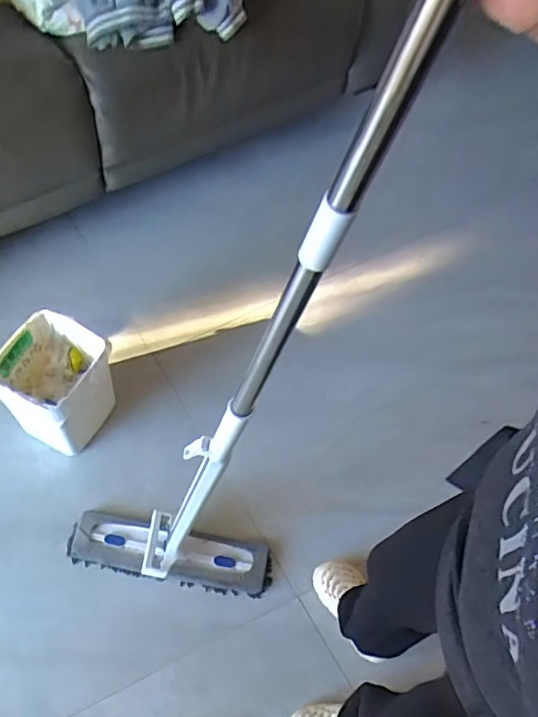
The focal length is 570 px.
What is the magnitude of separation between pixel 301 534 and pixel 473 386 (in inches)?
23.74

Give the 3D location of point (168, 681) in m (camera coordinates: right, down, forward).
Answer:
(-0.208, 0.683, 1.060)

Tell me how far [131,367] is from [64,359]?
0.768 ft

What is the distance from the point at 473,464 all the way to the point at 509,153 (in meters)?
1.377

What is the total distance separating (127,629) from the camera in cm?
112.3

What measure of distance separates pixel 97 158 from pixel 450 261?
96.1 cm

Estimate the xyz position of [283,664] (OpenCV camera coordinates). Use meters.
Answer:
(0.034, 0.657, 1.115)

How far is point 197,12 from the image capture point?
1.502 meters

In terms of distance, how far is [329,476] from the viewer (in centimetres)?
140.8

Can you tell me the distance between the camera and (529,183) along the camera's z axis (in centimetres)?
177.6

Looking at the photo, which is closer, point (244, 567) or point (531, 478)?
point (531, 478)

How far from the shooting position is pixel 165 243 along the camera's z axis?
1.826 meters

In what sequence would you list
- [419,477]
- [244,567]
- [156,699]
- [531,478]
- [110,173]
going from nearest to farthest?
[531,478]
[156,699]
[244,567]
[419,477]
[110,173]

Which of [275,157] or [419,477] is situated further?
[275,157]

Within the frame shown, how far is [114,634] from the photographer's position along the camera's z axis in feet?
3.653

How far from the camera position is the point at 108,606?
3.764ft

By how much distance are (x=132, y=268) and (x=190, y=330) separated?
0.332 metres

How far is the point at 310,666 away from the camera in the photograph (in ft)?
3.683

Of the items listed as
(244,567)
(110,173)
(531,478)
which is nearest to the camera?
(531,478)

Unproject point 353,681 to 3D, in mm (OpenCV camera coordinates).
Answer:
(183, 690, 1118)

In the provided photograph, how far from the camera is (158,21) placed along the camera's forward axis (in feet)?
4.846

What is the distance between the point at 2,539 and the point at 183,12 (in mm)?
1232

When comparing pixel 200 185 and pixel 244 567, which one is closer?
pixel 244 567
